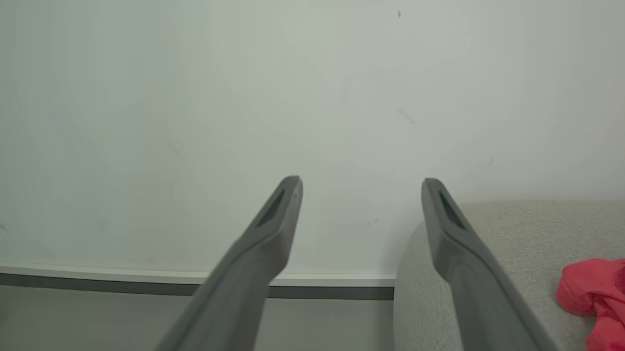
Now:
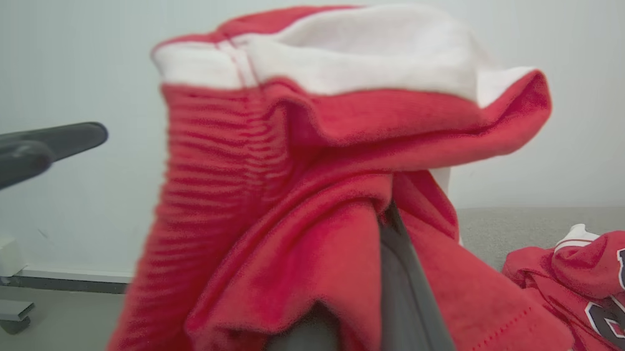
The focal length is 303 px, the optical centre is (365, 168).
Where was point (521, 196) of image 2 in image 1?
[545, 186]
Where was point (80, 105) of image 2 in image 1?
[27, 74]
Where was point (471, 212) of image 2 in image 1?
[499, 208]
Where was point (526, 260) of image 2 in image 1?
[593, 277]
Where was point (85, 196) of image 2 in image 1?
[41, 182]
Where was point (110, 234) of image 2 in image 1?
[73, 226]
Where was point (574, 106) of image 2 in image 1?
[614, 83]
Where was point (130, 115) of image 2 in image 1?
[86, 85]
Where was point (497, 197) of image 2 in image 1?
[518, 187]
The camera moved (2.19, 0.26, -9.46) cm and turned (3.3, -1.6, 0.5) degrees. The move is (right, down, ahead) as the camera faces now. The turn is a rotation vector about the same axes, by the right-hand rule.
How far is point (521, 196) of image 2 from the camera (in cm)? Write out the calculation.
In image 1: (545, 186)
Lens distortion: small
With the camera's turn undone = (545, 186) rotated by (-3.3, 1.6, -0.5) degrees = (558, 202)
Disparity in x = 558 − 521 = 37 px
Pixels from centre = 558 − 365 = 193 px
Depth = (focal length × move right − pixels from centre × move ahead) / disparity = (303 × 2.19 − 193 × (-9.46)) / 37 = (663.57 − (-1825.78)) / 37 = 2489.35 / 37 = 67.3 cm
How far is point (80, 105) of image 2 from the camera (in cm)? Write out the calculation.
In image 1: (27, 74)
Lens distortion: too large to triangulate
Depth ≈ 62.9 cm
